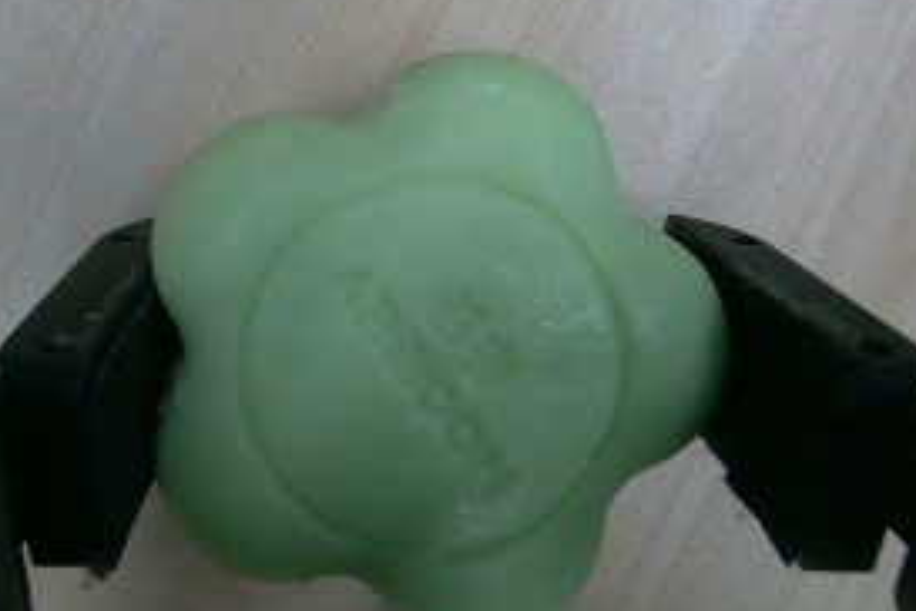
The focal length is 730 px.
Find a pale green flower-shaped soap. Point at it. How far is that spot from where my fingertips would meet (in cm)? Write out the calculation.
Where the fingertips would meet: pixel (421, 267), depth ≈ 11.4 cm
Pale green flower-shaped soap: pixel (454, 330), depth ≈ 6.8 cm
Forward = object depth - fingertip depth = 6.8 - 11.4 = -4.6 cm
Right of the fingertips ≈ -0.1 cm
Down from the fingertips ≈ 0.3 cm
Distance = √(forward² + right² + down²) = √((-4.6)² + (-0.1)² + 0.3²) = 4.6 cm
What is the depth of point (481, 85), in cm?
7.2
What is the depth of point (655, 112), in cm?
10.7
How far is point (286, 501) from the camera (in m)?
0.07
